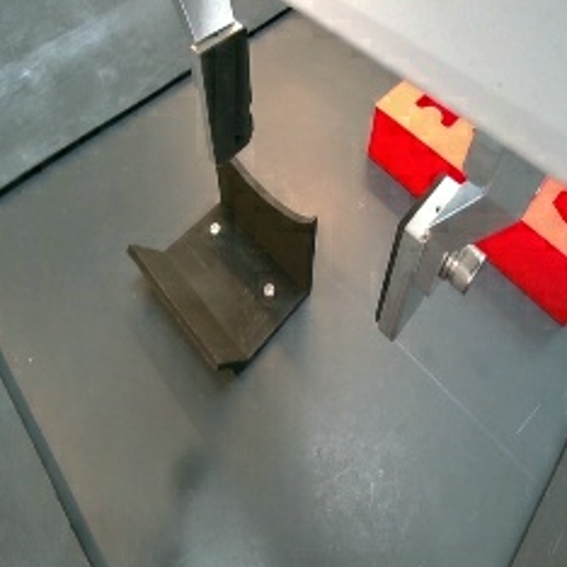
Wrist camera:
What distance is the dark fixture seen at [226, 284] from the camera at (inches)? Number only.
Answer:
13.4
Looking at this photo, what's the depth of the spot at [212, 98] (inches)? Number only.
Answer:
5.8
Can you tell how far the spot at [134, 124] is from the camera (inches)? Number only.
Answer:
17.6
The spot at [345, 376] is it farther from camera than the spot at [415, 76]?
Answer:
Yep
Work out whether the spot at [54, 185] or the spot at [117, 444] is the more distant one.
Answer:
spot at [54, 185]
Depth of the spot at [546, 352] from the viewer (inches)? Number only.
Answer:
12.5
